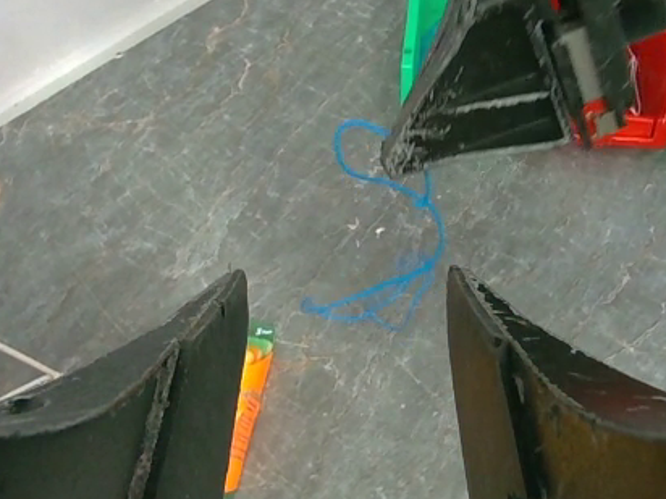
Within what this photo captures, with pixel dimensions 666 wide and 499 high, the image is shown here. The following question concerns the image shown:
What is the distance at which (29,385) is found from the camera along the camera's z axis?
1.815 feet

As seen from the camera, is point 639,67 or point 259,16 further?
point 259,16

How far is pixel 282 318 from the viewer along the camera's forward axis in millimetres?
556

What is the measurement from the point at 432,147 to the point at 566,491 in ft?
0.685

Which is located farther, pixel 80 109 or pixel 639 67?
pixel 80 109

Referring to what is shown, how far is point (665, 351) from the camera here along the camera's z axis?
20.11 inches

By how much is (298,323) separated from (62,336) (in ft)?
0.689

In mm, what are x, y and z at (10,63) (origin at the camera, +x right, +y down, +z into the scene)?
(-338, -195, 659)

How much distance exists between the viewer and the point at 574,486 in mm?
66

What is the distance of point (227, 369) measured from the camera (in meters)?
0.128

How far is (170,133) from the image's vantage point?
643mm

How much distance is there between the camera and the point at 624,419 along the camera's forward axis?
2.63 inches

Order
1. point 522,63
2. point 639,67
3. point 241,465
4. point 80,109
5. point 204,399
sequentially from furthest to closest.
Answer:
point 80,109, point 639,67, point 241,465, point 522,63, point 204,399

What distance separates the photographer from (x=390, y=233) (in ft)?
1.890

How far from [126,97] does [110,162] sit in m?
0.079

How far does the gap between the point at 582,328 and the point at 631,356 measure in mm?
43

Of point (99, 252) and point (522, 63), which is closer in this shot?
point (522, 63)

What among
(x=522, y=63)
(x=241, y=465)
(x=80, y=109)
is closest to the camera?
(x=522, y=63)

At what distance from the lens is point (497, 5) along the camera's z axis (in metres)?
0.211

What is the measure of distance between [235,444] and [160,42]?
0.444 m

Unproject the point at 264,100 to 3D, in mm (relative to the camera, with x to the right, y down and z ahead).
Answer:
(-71, -154, 647)

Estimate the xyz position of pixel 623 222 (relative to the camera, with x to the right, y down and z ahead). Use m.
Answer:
(0.259, -0.025, 0.556)

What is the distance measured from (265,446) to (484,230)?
262mm
